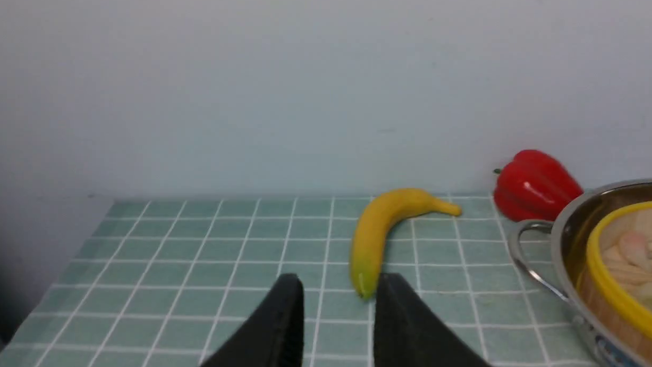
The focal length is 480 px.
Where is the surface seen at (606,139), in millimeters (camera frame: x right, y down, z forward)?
(299, -47, 511)

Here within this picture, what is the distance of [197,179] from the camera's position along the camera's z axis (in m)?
0.583

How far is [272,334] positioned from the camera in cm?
8.5

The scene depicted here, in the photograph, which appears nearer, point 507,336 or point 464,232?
point 507,336

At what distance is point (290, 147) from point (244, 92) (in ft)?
0.266

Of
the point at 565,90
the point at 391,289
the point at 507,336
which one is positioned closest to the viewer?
the point at 391,289

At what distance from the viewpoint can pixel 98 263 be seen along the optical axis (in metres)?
0.510

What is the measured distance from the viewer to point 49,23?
0.472 meters

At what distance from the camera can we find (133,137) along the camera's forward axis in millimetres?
551

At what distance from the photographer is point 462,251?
1.601ft

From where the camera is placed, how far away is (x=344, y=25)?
0.457 m

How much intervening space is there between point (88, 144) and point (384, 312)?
546mm

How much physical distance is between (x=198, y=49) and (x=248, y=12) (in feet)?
0.215

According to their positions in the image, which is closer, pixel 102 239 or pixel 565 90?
pixel 565 90

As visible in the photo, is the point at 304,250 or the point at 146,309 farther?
the point at 304,250

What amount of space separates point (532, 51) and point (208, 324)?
396 mm

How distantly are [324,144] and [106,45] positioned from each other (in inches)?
9.56

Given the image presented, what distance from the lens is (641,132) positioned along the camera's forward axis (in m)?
0.504

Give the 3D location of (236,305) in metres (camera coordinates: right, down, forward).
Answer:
(-0.083, 0.114, 0.448)

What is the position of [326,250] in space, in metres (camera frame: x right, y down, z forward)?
(0.001, 0.071, 0.506)

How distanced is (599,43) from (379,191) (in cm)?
27.0

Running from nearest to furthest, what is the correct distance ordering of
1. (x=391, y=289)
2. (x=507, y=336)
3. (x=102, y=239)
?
(x=391, y=289)
(x=507, y=336)
(x=102, y=239)

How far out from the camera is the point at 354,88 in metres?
0.496
